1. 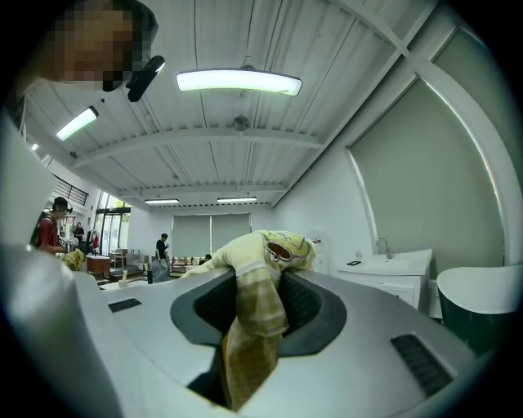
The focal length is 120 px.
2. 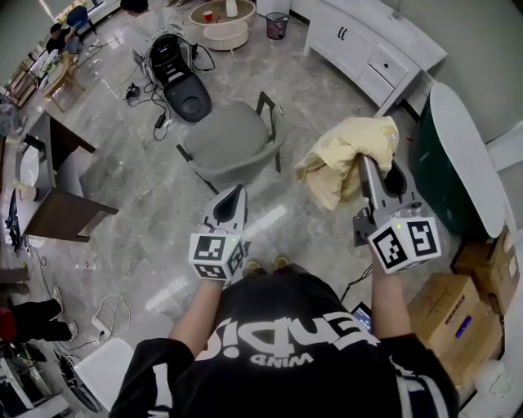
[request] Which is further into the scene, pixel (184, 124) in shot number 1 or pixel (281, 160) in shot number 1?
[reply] Pixel (281, 160) in shot number 1 is the more distant one.
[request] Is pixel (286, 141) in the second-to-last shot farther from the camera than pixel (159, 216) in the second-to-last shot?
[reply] No.
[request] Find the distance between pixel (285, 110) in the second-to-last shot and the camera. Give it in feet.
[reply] Somewhere near 4.7ft.
